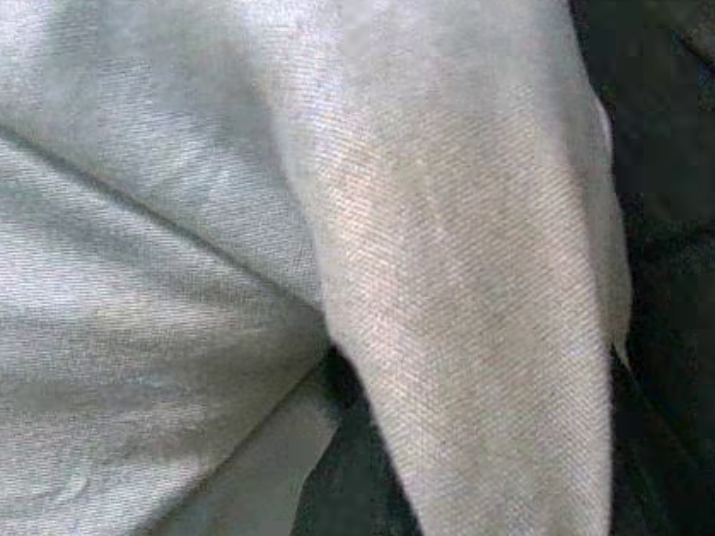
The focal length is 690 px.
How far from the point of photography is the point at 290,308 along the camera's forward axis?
0.280 feet

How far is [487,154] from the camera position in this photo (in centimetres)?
6.1

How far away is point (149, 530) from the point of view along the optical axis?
9.3cm

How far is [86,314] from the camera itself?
0.083m

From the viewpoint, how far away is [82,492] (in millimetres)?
91

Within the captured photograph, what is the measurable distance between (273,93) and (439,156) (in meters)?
0.018

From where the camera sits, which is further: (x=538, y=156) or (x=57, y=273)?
(x=57, y=273)

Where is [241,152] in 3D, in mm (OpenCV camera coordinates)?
(-12, -12, 75)

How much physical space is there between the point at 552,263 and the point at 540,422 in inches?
0.54

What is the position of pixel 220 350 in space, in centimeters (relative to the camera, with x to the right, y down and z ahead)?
(-1.7, 1.0, 8.7)

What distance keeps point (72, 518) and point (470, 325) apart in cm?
6.3

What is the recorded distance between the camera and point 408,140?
61 millimetres

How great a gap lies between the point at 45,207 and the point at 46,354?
0.056ft

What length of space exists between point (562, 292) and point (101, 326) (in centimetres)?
5.3

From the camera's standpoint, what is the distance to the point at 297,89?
0.212ft

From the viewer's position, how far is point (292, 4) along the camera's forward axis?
6.9 cm

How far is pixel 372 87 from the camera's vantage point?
0.063 meters

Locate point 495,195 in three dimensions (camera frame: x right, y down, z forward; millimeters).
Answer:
(12, -6, 60)

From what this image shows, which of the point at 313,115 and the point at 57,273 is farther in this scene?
the point at 57,273

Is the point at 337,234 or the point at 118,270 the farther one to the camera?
the point at 118,270

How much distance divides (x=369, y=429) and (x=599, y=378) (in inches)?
0.81
